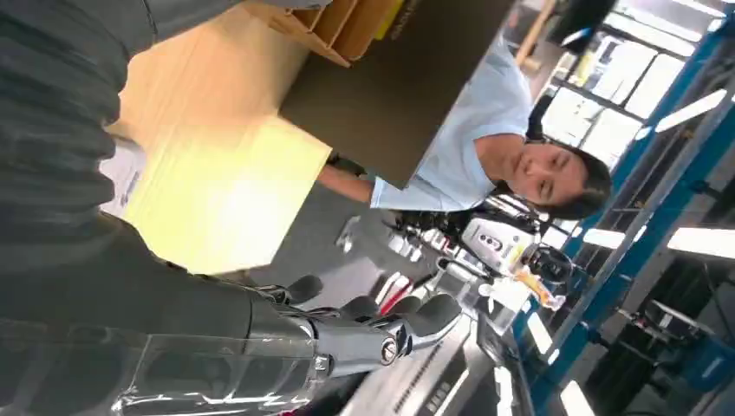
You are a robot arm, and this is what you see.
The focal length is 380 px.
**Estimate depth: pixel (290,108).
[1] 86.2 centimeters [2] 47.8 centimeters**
2

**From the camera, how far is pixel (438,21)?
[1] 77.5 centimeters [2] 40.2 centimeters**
2

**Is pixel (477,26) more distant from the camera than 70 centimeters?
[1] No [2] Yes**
1

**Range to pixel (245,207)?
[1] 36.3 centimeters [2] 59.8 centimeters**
2

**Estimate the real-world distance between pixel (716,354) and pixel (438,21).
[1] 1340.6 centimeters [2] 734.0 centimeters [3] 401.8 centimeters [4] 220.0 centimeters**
4

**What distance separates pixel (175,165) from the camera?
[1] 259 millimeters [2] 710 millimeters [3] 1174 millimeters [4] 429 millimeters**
4

